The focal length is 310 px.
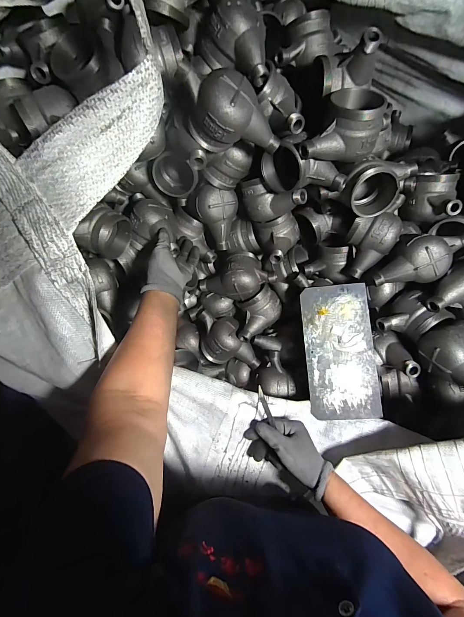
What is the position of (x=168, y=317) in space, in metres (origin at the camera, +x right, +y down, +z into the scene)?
(-0.092, 0.013, 0.449)

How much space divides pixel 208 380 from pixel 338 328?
253mm

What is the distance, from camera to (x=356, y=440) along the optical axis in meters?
0.539

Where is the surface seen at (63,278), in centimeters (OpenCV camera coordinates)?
(-20.7, -3.8, 38.3)

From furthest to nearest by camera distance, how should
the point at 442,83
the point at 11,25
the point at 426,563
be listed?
the point at 442,83, the point at 11,25, the point at 426,563

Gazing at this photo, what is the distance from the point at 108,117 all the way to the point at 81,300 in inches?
8.69

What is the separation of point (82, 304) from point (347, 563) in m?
0.398

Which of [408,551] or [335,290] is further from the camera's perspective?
[335,290]

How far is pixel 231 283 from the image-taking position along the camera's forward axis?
1.982ft

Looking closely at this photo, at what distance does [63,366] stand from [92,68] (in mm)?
406

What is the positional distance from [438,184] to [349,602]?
0.582 m

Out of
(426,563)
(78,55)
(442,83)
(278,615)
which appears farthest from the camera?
(442,83)

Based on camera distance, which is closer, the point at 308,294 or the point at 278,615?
the point at 278,615

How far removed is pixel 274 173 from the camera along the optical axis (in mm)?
509

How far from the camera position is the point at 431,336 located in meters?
0.489

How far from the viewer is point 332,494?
43.4 cm

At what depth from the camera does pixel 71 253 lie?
0.365 meters

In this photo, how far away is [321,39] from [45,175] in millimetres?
495

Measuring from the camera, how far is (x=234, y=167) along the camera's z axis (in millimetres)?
519

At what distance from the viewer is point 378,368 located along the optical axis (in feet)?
1.799

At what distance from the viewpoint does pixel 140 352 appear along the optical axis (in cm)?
39.9

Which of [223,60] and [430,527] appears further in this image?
[430,527]

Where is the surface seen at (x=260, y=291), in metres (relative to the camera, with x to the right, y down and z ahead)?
(0.060, -0.037, 0.631)
